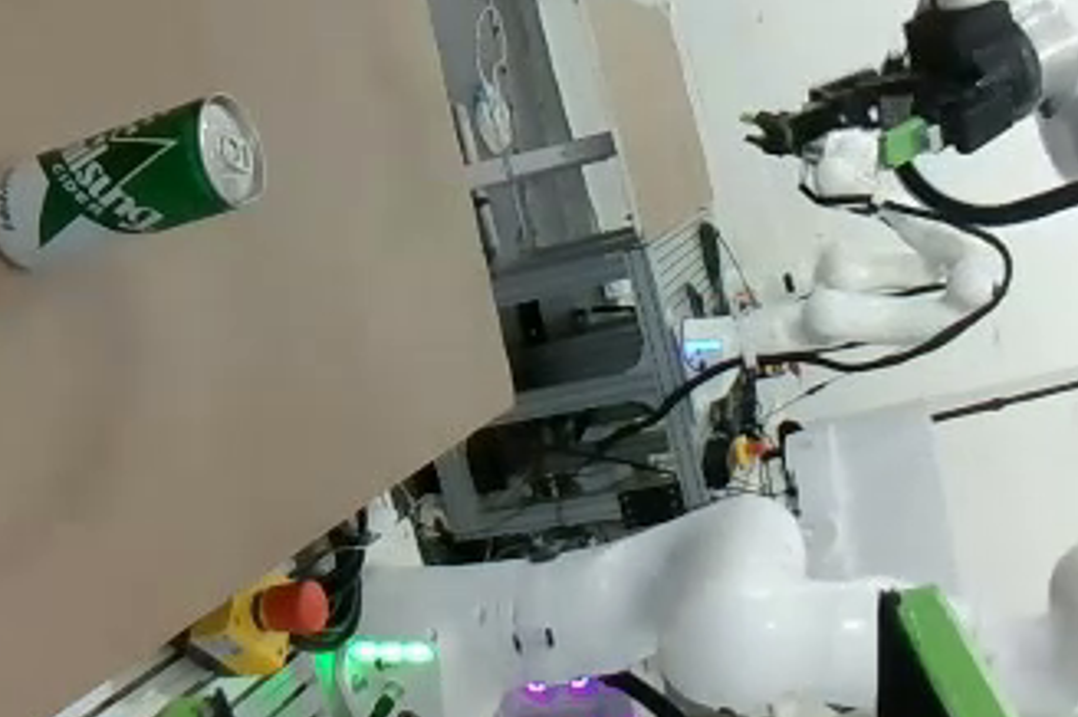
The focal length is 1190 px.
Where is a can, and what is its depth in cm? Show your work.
Pixel: (185, 162)
Edge pixels: (105, 133), (138, 230)
Size in pixels = √((138 − 105)² + (230 − 133)²) = 102 px
Actual size ≈ 4.5 cm
Distance from the camera = focal length × actual size / size in pixels = 1190 × 4.5 / 102 = 52.5 cm
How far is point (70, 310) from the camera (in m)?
0.581
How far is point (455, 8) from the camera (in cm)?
400.7
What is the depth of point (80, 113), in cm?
61.5
